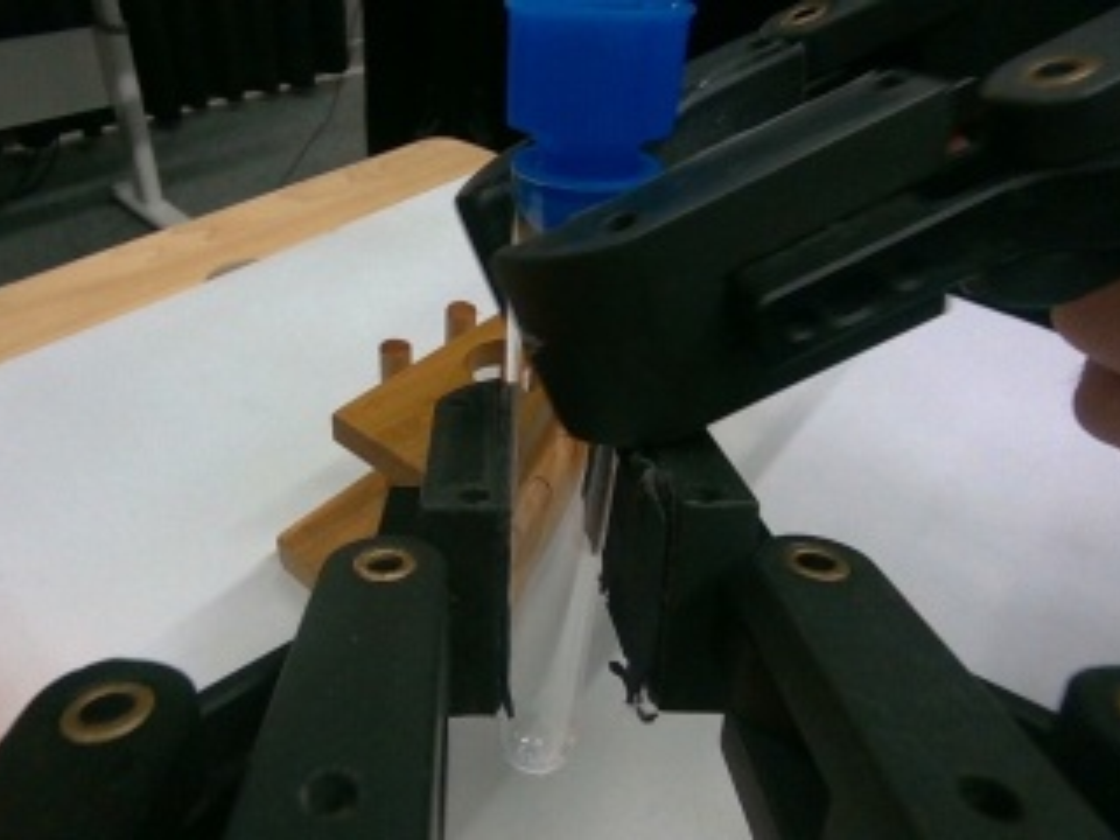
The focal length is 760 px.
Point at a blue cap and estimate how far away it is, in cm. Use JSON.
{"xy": [593, 47], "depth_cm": 5.3}
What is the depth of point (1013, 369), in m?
0.371
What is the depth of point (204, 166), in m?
1.962
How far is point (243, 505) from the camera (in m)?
0.272
